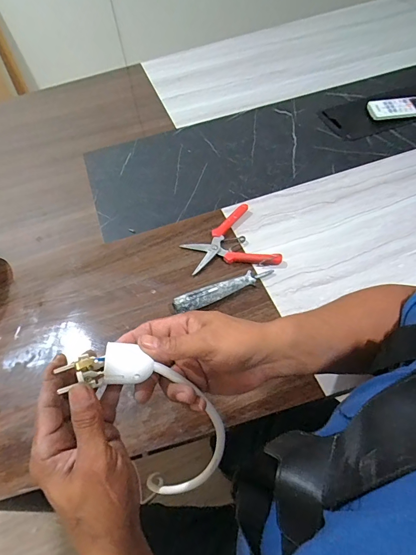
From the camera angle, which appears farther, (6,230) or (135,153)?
(135,153)

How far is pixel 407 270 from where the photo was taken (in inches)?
21.65

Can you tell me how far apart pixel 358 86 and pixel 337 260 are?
1.849 feet

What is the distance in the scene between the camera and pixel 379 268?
0.56 meters

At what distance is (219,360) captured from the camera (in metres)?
0.30

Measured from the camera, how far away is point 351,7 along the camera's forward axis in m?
0.99

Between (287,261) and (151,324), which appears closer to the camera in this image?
(151,324)

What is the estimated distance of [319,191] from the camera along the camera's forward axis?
2.193 feet

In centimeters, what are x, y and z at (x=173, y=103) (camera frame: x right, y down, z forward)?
(-9.3, -46.7, 92.5)

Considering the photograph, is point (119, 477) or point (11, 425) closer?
point (119, 477)

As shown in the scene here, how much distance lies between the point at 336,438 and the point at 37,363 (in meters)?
0.42

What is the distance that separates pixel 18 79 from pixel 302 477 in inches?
107.03

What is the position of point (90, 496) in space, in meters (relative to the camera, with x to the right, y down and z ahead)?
(-0.085, 0.157, 0.248)

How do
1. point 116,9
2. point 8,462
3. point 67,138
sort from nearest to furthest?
point 8,462, point 67,138, point 116,9

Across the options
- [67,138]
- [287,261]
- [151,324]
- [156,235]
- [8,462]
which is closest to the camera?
[151,324]

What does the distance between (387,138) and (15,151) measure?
865 mm

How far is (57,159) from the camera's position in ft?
2.67

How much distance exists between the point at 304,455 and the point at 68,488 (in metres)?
0.19

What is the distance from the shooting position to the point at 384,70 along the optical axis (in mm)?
899

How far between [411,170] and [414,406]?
0.61m

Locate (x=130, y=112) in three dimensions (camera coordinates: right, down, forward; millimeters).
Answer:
(-205, -436, 908)

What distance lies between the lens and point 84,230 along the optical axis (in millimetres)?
664

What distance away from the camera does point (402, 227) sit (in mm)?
609
